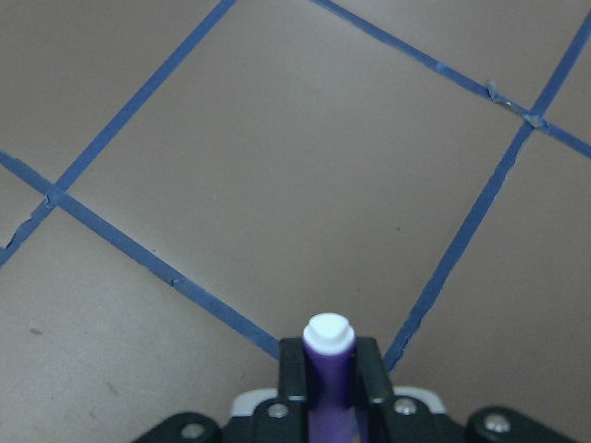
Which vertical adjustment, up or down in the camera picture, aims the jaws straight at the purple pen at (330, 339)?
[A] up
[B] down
A
